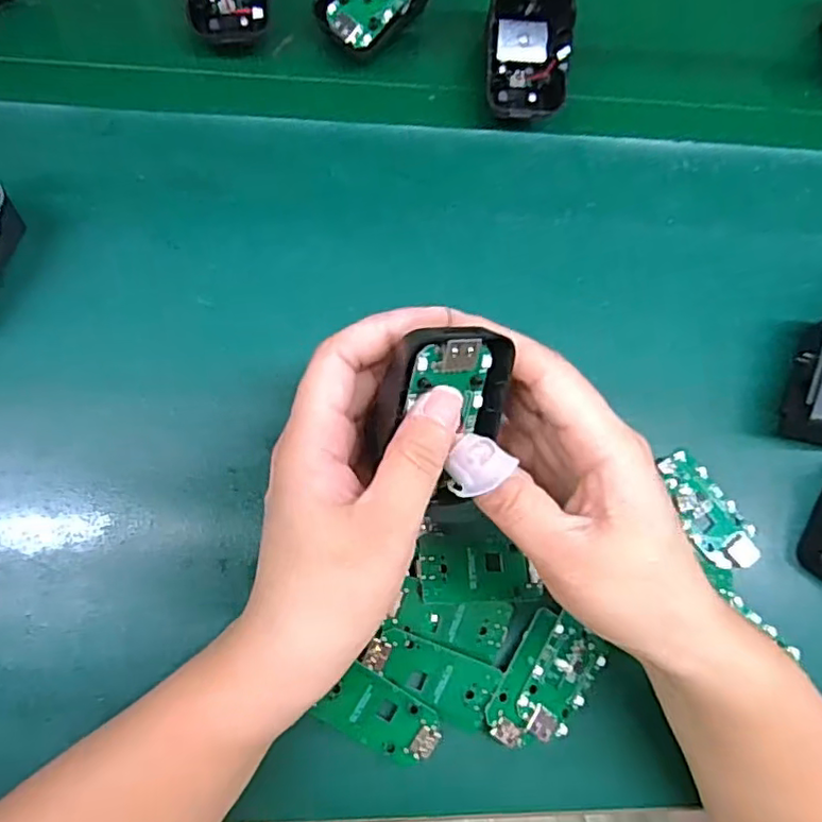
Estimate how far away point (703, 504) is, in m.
0.318
